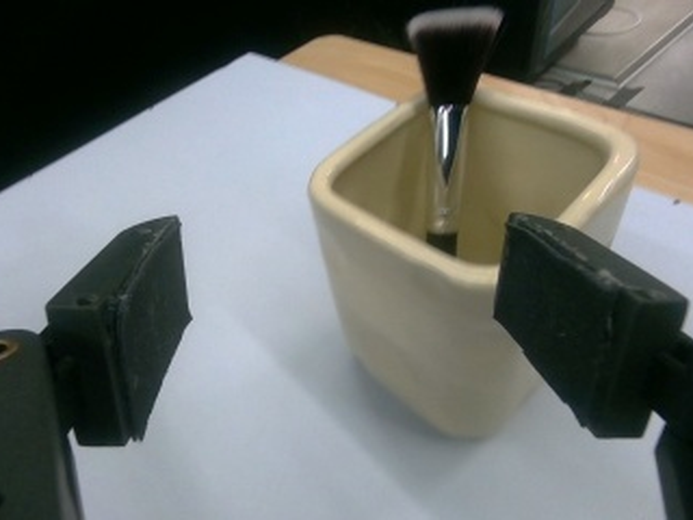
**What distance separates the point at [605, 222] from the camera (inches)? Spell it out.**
Six inches

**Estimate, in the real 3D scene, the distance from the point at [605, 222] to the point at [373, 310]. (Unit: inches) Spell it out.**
Three inches

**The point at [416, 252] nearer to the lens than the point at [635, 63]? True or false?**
True

